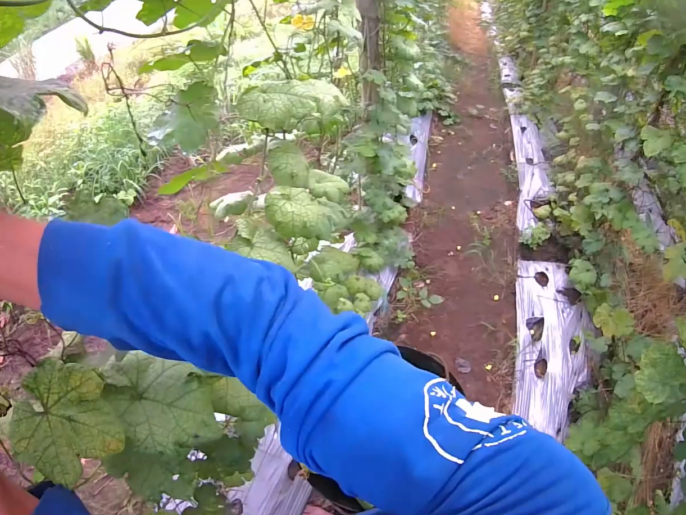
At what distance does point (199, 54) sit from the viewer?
556 mm

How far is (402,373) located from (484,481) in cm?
8.1

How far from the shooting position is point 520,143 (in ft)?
8.69

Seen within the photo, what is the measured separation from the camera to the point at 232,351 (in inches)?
7.60

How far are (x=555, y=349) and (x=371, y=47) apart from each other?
1.66 m

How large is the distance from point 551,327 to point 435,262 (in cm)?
77.2

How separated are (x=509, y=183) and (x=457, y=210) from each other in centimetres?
60.9

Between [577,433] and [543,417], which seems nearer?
[577,433]

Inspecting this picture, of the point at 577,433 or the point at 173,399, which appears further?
the point at 577,433

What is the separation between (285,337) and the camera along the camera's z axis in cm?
19.3

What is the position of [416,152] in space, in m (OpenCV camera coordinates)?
(0.571, -0.787, 2.500)

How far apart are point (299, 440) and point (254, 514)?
1220 millimetres

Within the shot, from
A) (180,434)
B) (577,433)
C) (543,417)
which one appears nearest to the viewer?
(180,434)

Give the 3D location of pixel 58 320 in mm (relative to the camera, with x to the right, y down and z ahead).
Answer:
(-161, 38, 146)

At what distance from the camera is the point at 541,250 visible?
1.89m

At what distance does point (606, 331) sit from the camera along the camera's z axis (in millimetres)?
1391

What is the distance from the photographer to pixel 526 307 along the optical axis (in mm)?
1705

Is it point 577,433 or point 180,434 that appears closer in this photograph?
point 180,434

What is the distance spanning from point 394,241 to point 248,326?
5.313ft

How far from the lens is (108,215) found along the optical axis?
260mm

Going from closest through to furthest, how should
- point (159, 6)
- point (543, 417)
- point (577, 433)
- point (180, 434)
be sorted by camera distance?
point (180, 434) → point (159, 6) → point (577, 433) → point (543, 417)

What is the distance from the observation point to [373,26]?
117.1 cm

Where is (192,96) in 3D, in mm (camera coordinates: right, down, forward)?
(-296, -324, 590)
